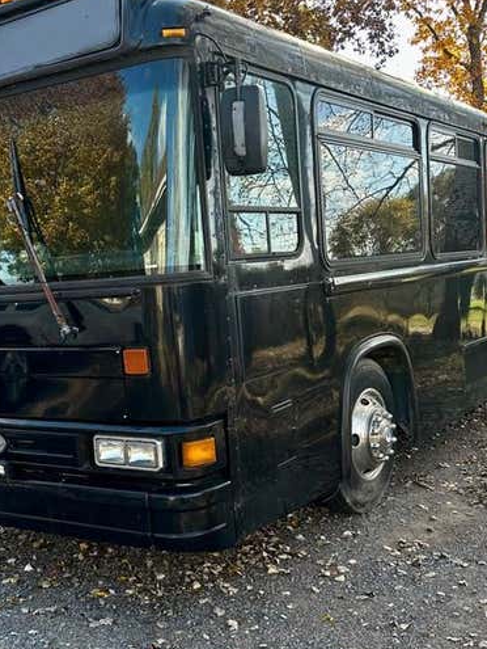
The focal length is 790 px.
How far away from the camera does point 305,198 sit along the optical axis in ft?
14.9

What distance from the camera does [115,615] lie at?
13.2 ft

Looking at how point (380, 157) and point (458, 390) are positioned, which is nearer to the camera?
point (380, 157)

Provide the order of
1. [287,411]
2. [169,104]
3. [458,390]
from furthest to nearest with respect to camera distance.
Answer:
[458,390] → [287,411] → [169,104]

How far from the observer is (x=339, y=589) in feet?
14.1

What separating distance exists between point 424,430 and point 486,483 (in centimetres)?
71

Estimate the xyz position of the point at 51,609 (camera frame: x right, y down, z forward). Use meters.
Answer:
(-1.02, 1.51, 4.11)

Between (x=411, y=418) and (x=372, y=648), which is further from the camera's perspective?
(x=411, y=418)

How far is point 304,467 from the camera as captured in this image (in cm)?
447

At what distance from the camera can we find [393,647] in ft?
12.1

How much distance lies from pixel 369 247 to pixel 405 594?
7.29 ft

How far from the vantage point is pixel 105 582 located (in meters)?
4.39

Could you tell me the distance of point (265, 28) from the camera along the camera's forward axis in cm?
443

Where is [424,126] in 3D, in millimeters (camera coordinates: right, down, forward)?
(1400, -1528, 6208)

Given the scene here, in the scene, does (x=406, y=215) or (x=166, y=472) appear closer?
(x=166, y=472)

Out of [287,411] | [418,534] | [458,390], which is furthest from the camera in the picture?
[458,390]

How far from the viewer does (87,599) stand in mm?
4199

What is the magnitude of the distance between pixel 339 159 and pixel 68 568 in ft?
9.75

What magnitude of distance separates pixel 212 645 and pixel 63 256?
2006mm

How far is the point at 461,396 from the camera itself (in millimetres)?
6744

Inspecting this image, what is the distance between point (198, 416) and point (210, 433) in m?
0.11

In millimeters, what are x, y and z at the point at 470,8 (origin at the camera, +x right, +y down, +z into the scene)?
(5569, -7750, 19827)

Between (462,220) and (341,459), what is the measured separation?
2.94 m
